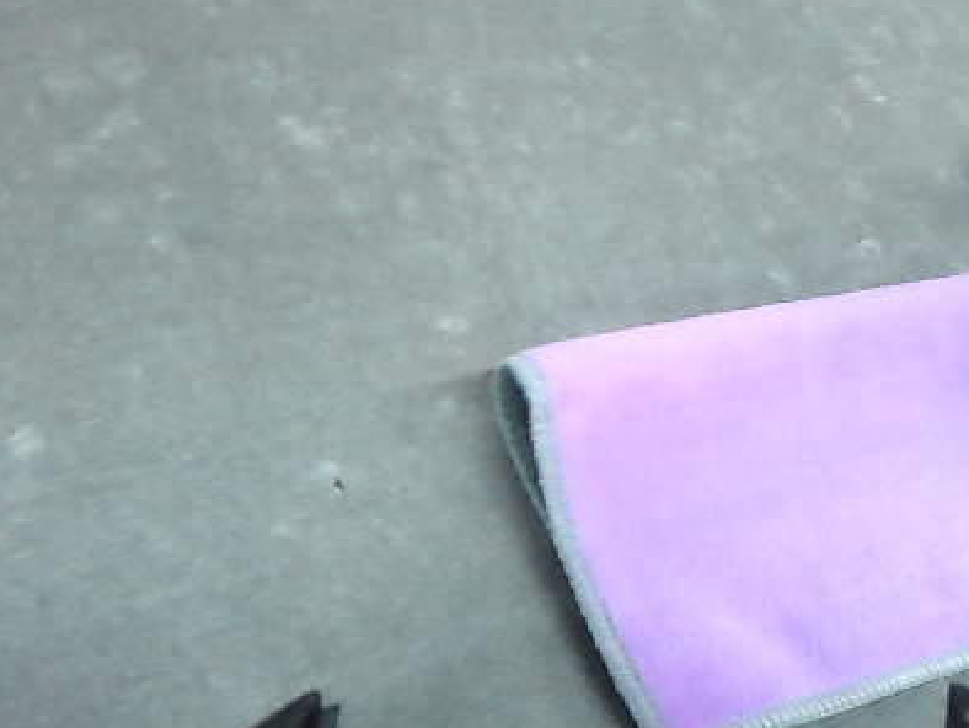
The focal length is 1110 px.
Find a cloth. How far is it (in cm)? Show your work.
Pixel: (815, 507)
Edge pixels: (799, 304), (927, 676)
Apparent size = √((927 - 799)² + (676 - 304)²) = 393 px
True size ≈ 13.2 cm
Distance from the camera = focal length × true size / apparent size = 1110 × 13.2 / 393 = 37.3 cm
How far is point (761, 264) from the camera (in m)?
0.417
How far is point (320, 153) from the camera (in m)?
0.383
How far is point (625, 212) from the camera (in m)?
0.411
